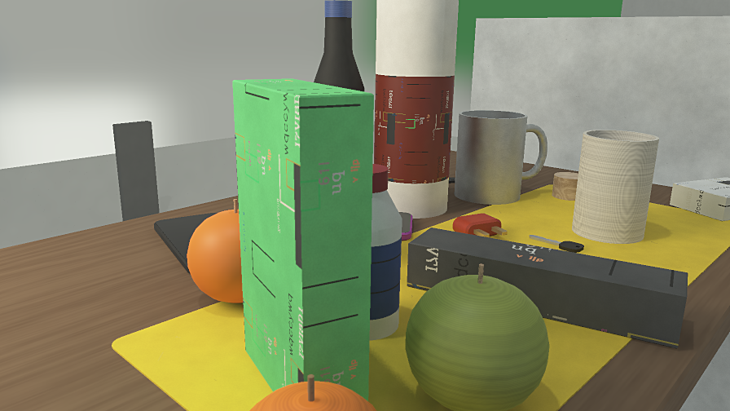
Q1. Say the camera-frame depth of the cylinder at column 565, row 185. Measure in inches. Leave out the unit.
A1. 28.7

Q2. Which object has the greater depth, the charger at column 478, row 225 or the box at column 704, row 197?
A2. box

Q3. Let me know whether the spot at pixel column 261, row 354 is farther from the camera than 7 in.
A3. yes

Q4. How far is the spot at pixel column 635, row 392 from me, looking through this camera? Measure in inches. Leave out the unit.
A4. 13.3

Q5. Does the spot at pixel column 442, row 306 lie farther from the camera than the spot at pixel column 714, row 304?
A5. no

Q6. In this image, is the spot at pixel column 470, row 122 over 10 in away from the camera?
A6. yes

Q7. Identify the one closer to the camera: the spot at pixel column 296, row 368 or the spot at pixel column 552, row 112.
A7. spot at pixel column 296, row 368

